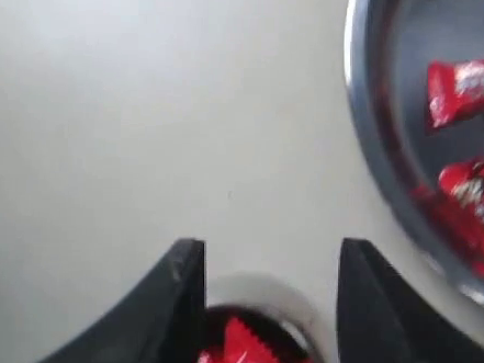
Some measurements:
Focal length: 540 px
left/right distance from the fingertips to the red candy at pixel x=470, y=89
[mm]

86 to the right

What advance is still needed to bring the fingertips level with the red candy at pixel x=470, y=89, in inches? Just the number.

4.9

